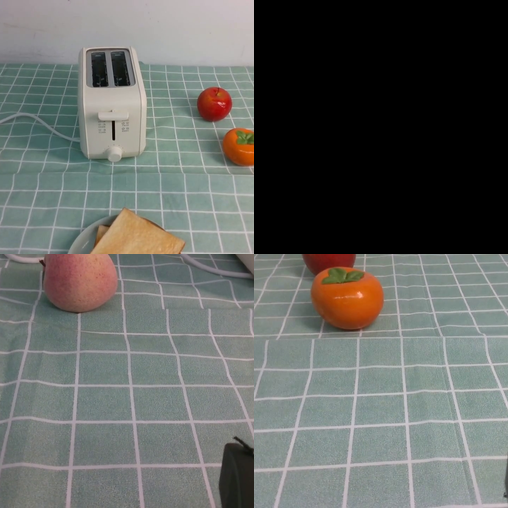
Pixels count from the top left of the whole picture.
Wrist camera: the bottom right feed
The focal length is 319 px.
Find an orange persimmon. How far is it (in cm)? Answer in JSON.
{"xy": [347, 297], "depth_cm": 35.0}
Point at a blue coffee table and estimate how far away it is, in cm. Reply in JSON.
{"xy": [423, 395], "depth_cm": 30.7}
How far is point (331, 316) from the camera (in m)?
0.363
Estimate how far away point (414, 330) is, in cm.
39.3
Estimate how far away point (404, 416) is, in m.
0.288
